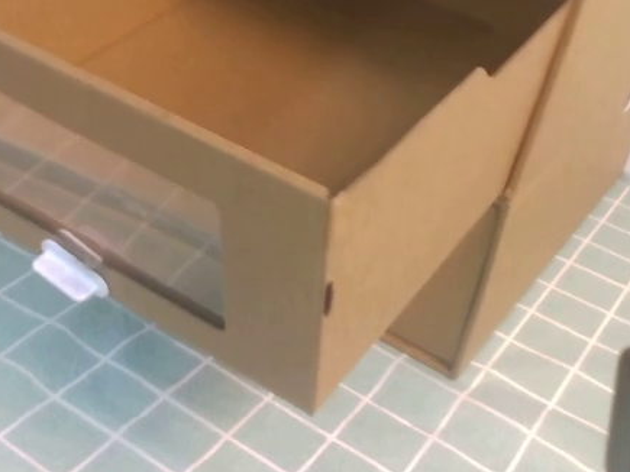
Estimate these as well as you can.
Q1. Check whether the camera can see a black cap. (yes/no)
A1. No.

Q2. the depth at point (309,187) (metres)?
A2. Estimated at 0.282 m.

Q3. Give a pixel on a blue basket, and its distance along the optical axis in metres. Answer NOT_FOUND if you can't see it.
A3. NOT_FOUND

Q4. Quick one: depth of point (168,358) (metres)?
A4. The camera is 0.558 m from point (168,358).

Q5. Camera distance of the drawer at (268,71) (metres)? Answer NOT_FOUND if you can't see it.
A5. Depth: 0.550 m.

